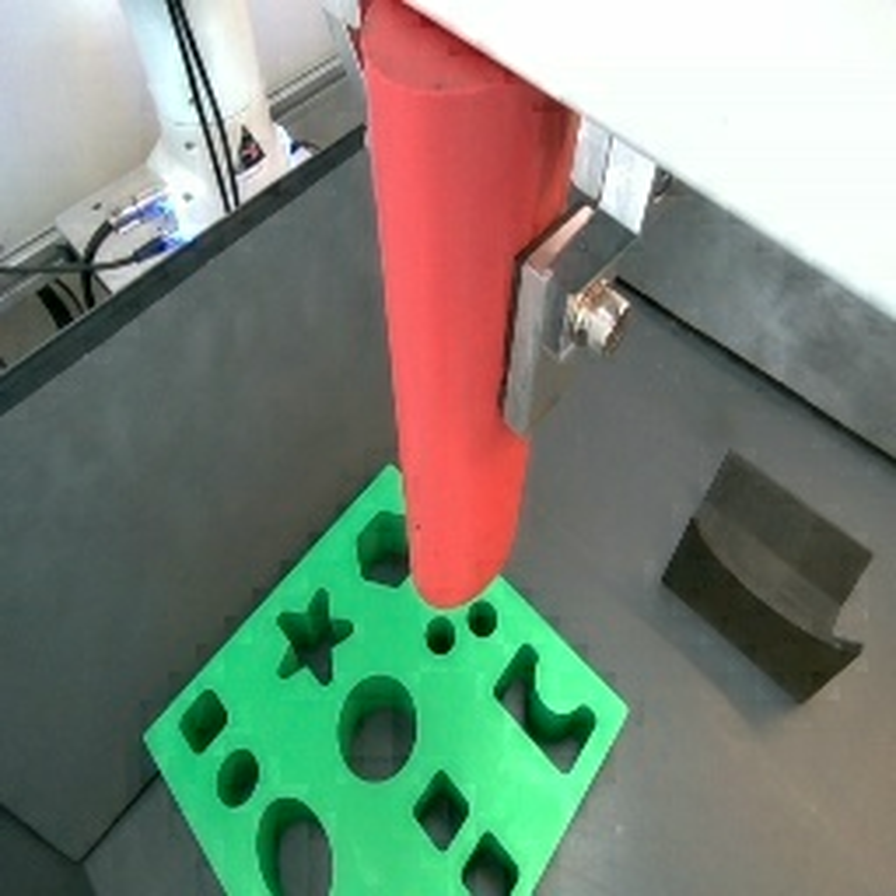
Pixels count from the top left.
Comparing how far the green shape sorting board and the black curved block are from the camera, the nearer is the green shape sorting board.
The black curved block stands 6.5 centimeters high.
